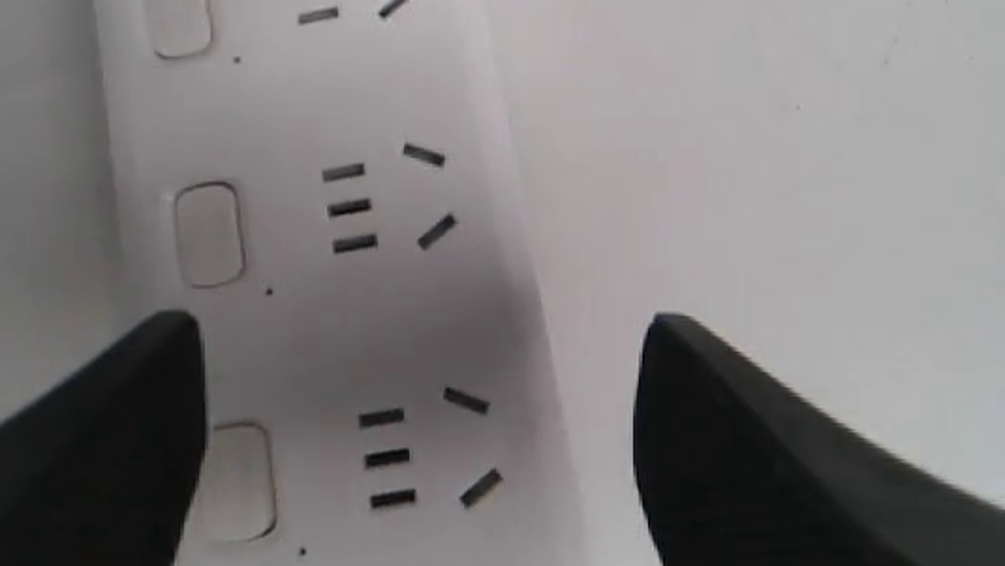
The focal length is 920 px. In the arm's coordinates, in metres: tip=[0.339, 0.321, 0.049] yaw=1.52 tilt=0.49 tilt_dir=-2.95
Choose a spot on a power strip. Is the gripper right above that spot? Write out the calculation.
Power strip: pixel (310, 132)
Where the gripper would land: (438, 398)
Offset right in the image ≈ -0.023 m
Offset up in the image ≈ 0.045 m
Image right, in the arm's axes = (cos(yaw), sin(yaw)) = (cos(1.52), sin(1.52)) = (0.051, 0.999)
Image up, in the arm's axes = (-sin(yaw), cos(yaw)) = (-0.999, 0.051)
Move = offset right × image right + offset up × image up = -0.023 × (0.051, 0.999) + 0.045 × (-0.999, 0.051) = (-0.046, -0.021) m
New position = tip + move = (0.339, 0.321) + (-0.046, -0.021) = (0.293, 0.300) m
Length of the move = √((-0.046)² + (-0.021)²) = 0.051 m
Lined up (within 0.02 m)? 0.051 ≥ 0.02, so no
